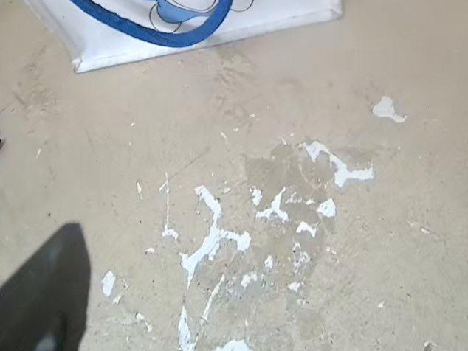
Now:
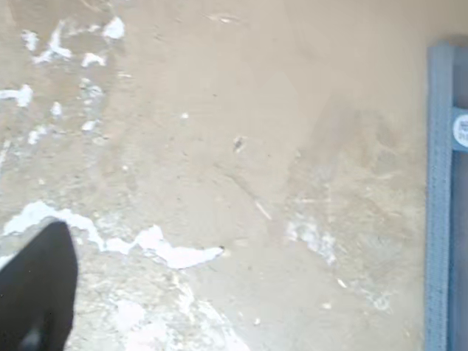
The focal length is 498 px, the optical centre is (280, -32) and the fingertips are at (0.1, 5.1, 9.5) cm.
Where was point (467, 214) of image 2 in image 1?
out of view
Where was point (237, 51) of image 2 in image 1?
[433, 261]
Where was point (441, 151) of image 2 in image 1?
out of view
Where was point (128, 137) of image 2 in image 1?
[327, 308]
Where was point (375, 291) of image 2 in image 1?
out of view
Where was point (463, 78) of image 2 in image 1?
out of view
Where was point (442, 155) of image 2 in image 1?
out of view
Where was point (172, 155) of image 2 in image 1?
[365, 338]
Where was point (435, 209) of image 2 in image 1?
out of view
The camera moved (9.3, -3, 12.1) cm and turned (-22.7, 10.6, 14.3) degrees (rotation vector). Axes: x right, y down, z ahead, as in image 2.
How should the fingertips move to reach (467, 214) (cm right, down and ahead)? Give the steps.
Match in image 1: out of view, so can't triangulate
Estimated depth ~ 25.1 cm
Right of the camera ~ 9.5 cm
Down from the camera ~ 11.6 cm
Offset = (right, down, depth) - fingertips = (9.5, 11.6, 25.1) - (0.1, 5.1, 9.5) = (9.4, 6.5, 15.6) cm
If I closed now, would that point be between the fingertips? no
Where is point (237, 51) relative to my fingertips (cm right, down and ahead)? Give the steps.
Match in image 1: (433, 261)
Lens distortion: small
With the camera's turn undone = (433, 261) rotated by (22.7, -10.6, -14.3) degrees = (359, 3)
Parallax in x = 359 - 237 = 122 px
Pixels from centre = 359 - 280 = 79 px
Depth = (focal length * move right - pixels from centre * move ahead) / parallax = (498 * 9.3 - 79 * 12.1) / 122 = (4631.4 - 955.9) / 122 = 3675.5 / 122 = 30.1 cm
Right of the camera ~ -2.6 cm
Down from the camera ~ 4.7 cm
Offset = (right, down, depth) - fingertips = (-2.6, 4.7, 30.1) - (0.1, 5.1, 9.5) = (-2.7, -0.4, 20.6) cm
If I closed now, would that point be between the fingertips? no
